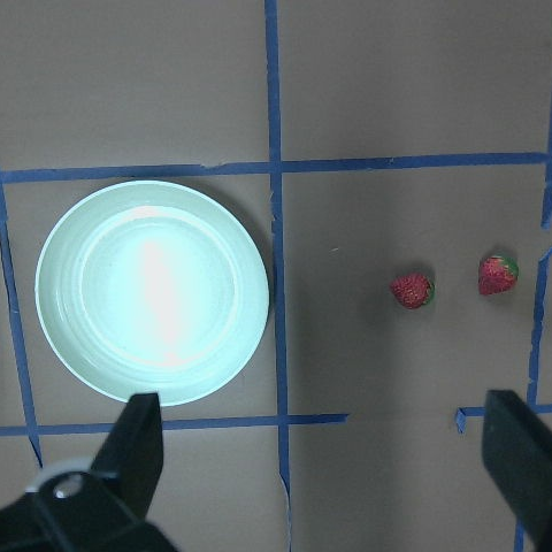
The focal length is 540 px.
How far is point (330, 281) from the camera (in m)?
0.482
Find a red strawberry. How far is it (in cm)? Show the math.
Position in the image: (413, 290)
Edges: (396, 298), (430, 281)
Span in the image = sqrt((430 - 396)^2 + (298 - 281)^2) = 38 px
Real span ≈ 3.2 cm
Distance = focal length * real span / span in the image = 540 * 3.2 / 38 = 45.5 cm
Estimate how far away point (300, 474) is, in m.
0.524
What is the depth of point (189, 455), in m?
0.517
